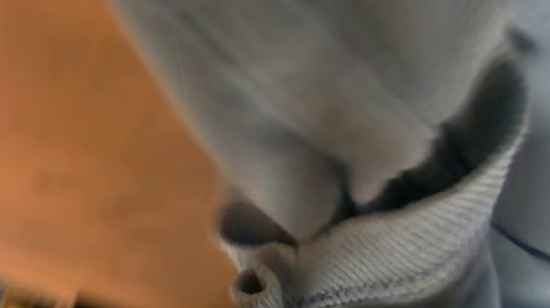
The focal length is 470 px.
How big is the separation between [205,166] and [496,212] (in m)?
0.083

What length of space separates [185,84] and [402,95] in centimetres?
5.2

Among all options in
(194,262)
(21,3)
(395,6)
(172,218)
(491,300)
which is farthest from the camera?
(194,262)

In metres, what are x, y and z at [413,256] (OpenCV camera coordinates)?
(0.035, 0.026, 0.119)

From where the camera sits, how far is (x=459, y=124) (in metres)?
0.103

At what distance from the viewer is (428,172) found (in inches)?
4.33

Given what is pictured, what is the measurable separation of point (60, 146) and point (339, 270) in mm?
109

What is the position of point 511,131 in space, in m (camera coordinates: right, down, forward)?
(0.051, -0.005, 0.102)

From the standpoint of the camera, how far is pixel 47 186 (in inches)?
7.98

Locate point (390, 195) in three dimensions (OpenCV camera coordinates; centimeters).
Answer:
(2.8, 1.0, 11.5)

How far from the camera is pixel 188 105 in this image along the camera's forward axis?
0.408 ft

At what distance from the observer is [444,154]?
0.107 metres

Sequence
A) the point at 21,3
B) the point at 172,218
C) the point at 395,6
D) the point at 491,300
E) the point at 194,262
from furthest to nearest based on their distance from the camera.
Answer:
the point at 194,262, the point at 172,218, the point at 491,300, the point at 21,3, the point at 395,6

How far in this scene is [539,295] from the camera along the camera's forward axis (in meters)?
0.138

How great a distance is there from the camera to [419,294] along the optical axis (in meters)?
0.129

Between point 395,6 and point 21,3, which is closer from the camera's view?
point 395,6

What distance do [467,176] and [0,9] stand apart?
0.120 meters

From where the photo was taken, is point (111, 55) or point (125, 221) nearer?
point (111, 55)

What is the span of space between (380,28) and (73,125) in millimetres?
106

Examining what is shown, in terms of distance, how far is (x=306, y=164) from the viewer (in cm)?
11.8

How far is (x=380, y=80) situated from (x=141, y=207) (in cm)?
12.3

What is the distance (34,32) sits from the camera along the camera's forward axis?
0.120 m
